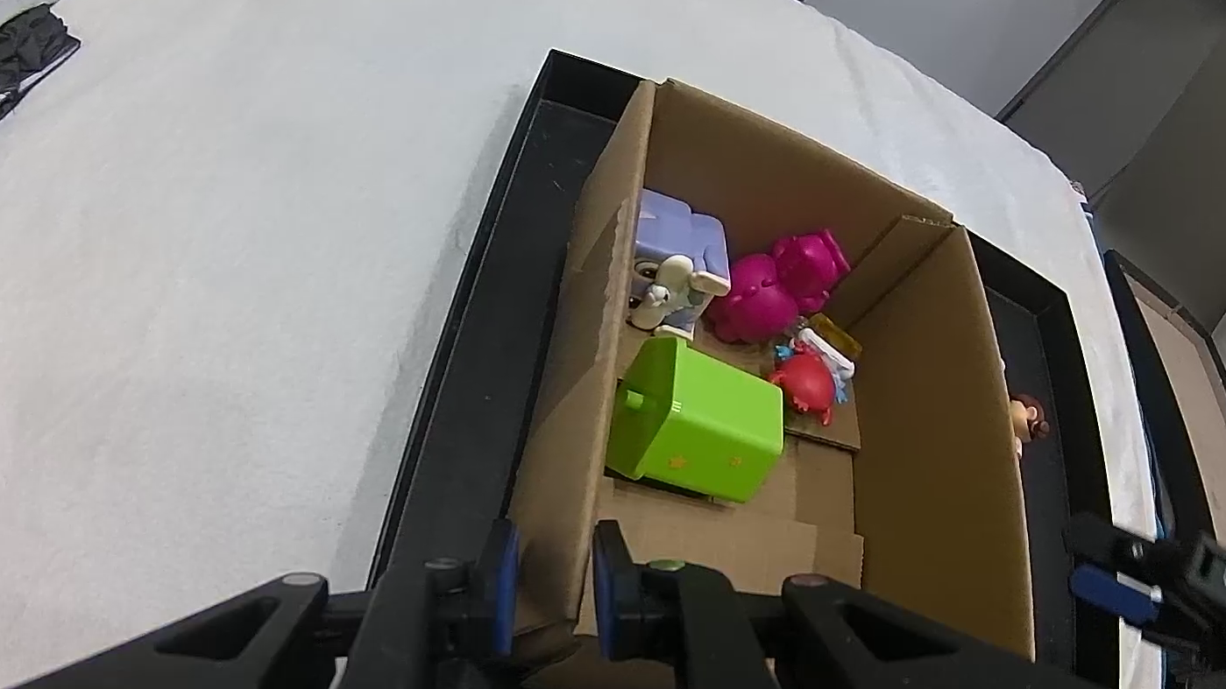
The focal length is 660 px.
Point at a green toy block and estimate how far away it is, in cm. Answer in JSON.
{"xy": [698, 423], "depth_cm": 20.6}
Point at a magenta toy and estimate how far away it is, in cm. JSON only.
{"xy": [777, 296], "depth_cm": 25.4}
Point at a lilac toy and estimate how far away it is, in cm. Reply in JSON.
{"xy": [676, 243], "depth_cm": 24.1}
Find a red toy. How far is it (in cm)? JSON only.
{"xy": [808, 383], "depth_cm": 24.9}
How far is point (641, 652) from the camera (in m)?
0.101
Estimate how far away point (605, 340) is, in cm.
16.5
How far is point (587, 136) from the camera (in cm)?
33.7
